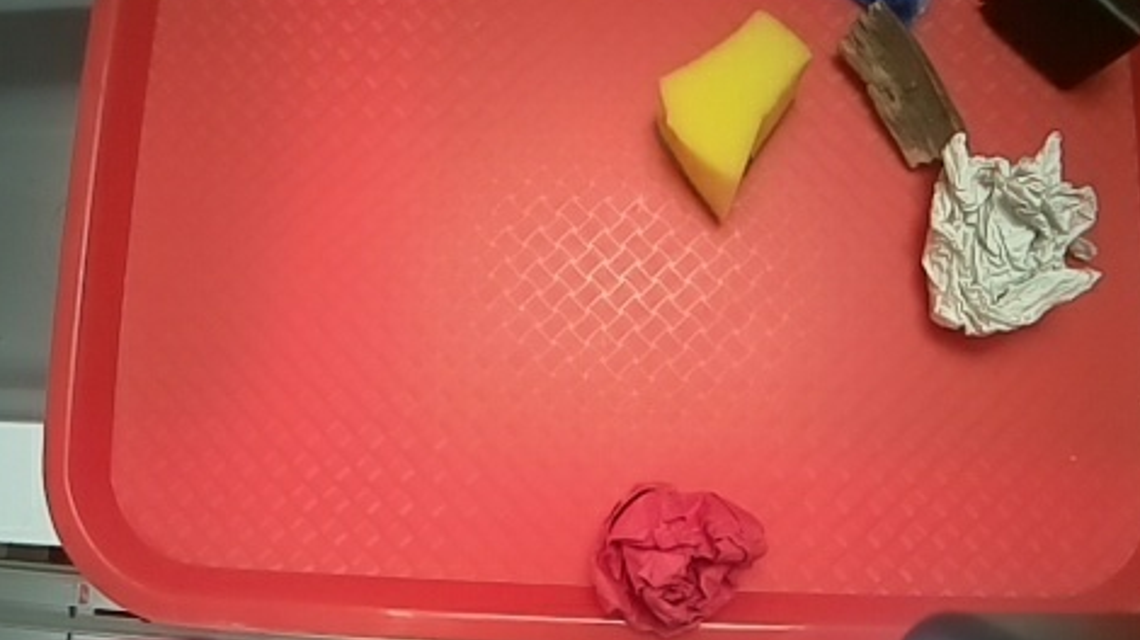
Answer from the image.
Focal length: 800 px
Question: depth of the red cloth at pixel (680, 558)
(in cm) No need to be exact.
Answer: 26 cm.

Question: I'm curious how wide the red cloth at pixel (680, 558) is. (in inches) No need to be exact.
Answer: 2 in.

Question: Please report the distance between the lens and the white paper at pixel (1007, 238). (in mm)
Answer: 276 mm.

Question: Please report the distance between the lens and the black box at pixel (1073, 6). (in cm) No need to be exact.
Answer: 27 cm.

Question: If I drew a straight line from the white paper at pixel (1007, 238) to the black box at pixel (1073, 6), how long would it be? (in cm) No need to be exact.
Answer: 9 cm.

